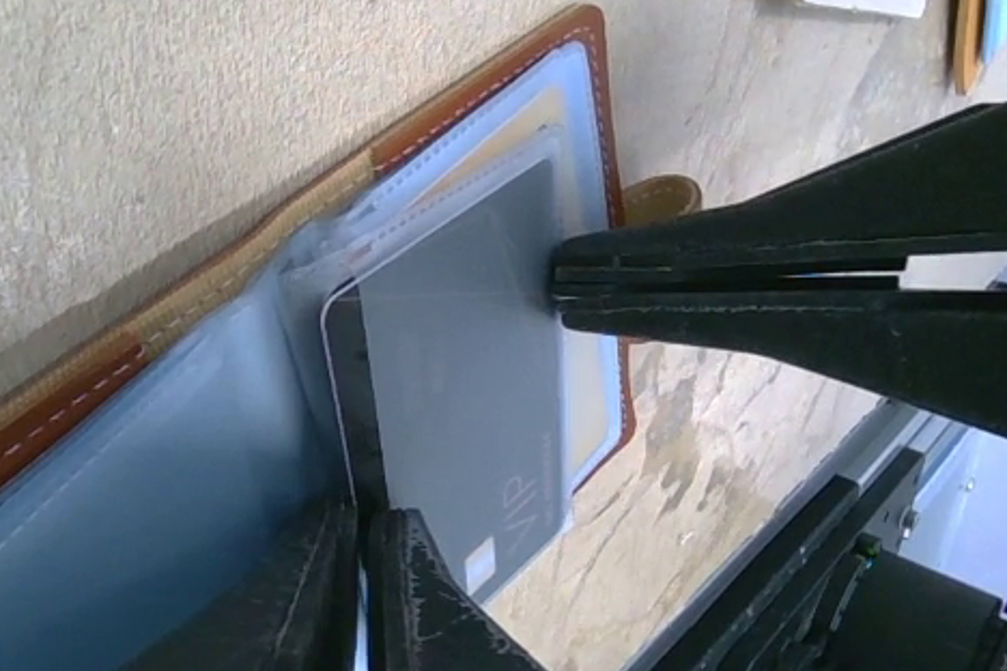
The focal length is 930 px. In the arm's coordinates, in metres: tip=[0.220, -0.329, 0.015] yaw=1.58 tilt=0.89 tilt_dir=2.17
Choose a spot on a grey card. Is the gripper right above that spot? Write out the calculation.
Grey card: pixel (457, 319)
Going straight down, the gripper lands at: (326, 503)
Gap right in the picture ~ 0.019 m
Gap up in the picture ~ 0.031 m
Picture right, in the arm's axes = (cos(yaw), sin(yaw)) = (cos(1.58), sin(1.58)) = (-0.009, 1.000)
Picture up, in the arm's axes = (-sin(yaw), cos(yaw)) = (-1.000, -0.009)
Move = gap right * picture right + gap up * picture up = 0.019 * (-0.009, 1.000) + 0.031 * (-1.000, -0.009) = (-0.031, 0.019) m
Target = tip + move = (0.220, -0.329) + (-0.031, 0.019) = (0.189, -0.310) m
Distance to move = sqrt((-0.031)**2 + 0.019**2) = 0.036 m
Lined up (within 0.02 m)? 0.036 >= 0.02, so no
